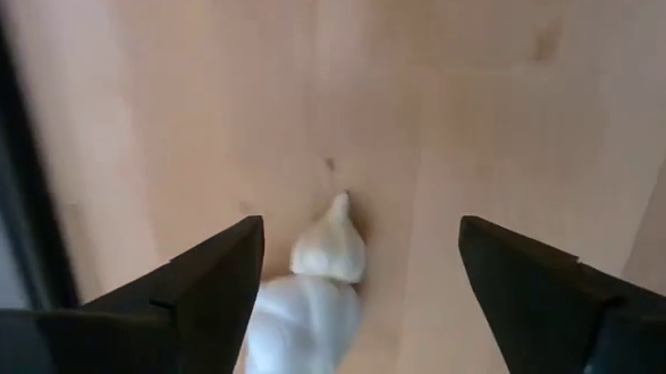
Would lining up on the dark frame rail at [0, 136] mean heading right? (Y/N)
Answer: N.
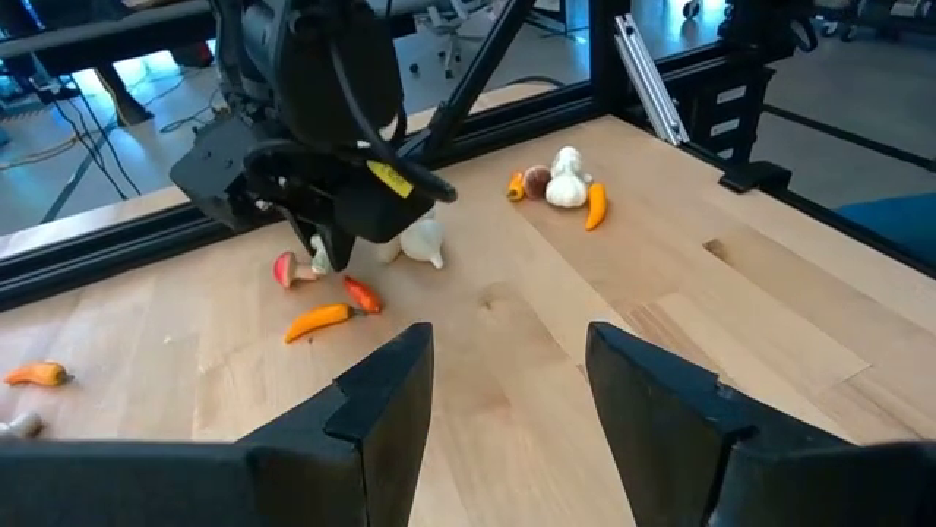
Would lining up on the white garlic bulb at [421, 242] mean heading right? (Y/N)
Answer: N.
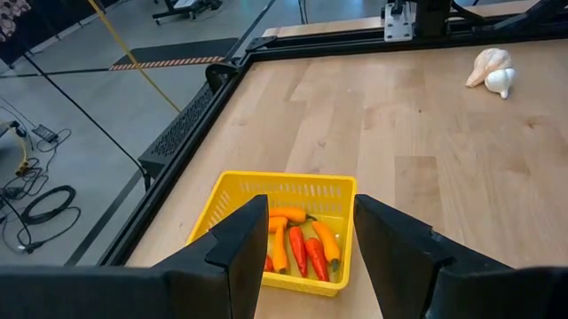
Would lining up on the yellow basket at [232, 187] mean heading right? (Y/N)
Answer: N.
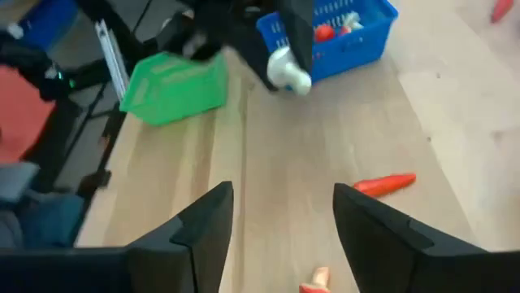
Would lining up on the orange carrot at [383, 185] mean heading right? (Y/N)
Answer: Y.
